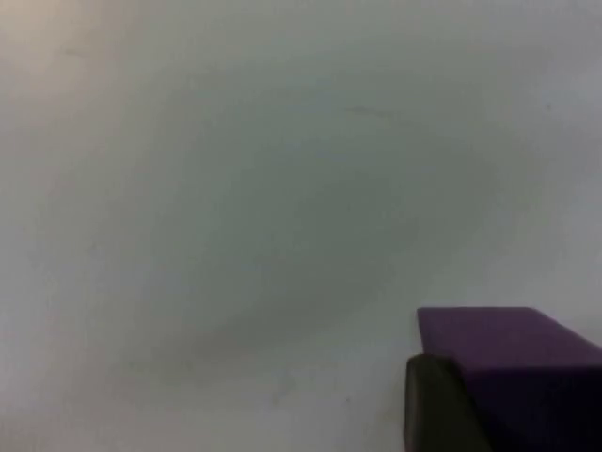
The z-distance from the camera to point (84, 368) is 14.9 cm.
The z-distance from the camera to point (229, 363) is 15.1 cm.
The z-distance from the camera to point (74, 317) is 15.8 cm.
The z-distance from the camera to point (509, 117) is 21.3 cm.
